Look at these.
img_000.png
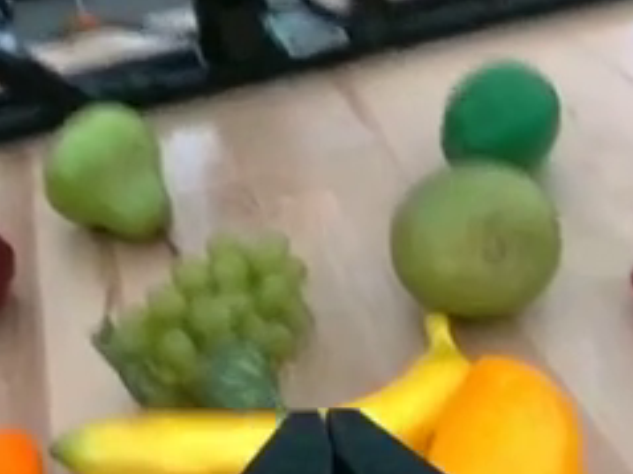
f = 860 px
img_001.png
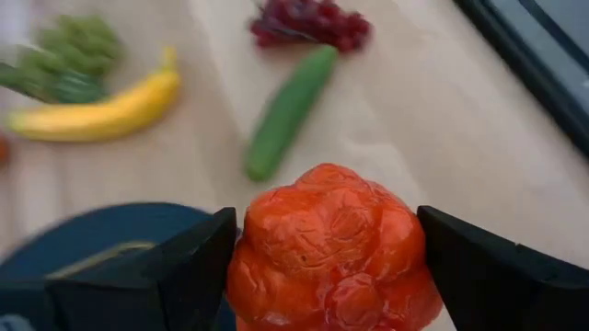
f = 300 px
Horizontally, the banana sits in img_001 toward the left.
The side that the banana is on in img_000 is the left.
